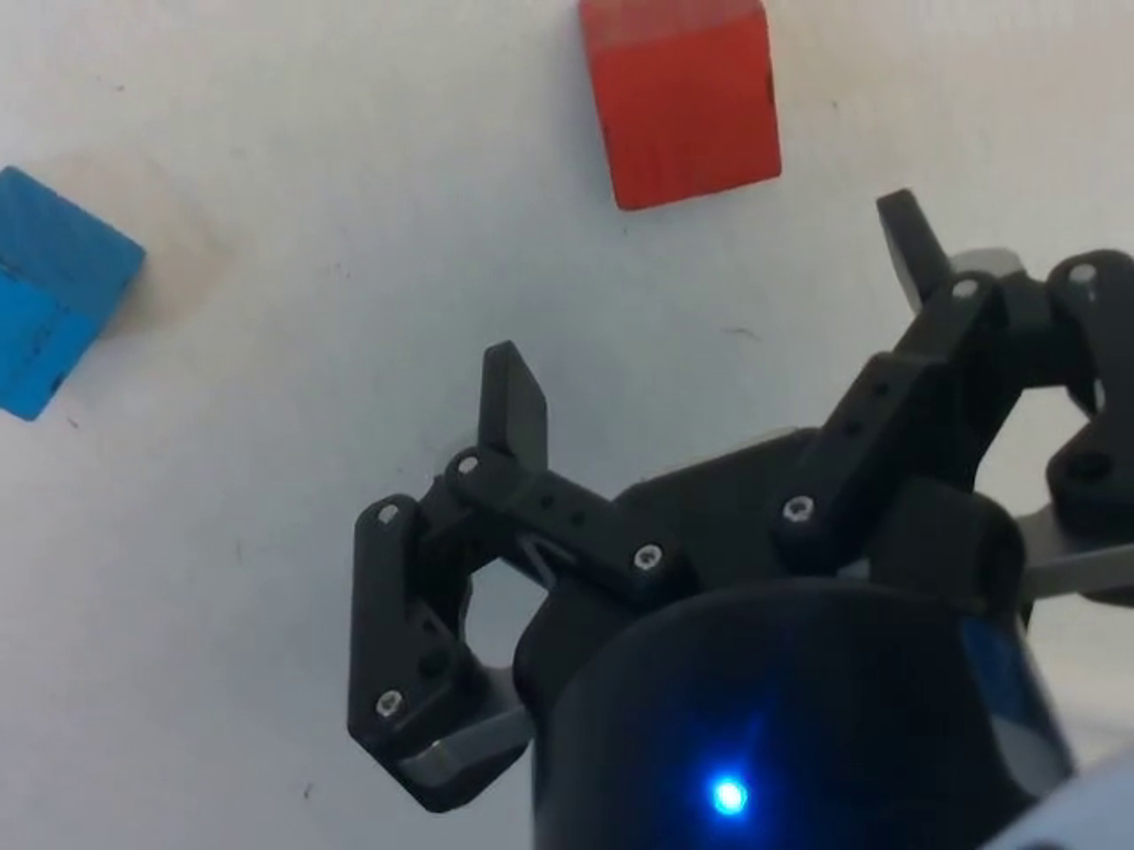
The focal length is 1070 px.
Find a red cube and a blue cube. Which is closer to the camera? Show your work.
Red cube: pixel (679, 66), depth ≈ 29.1 cm
Blue cube: pixel (68, 266), depth ≈ 34.2 cm
Compare the depths: 29.1 < 34.2
Closer to the camera: red cube
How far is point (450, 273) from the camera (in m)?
0.39
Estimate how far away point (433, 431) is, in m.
0.43
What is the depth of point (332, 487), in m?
0.44
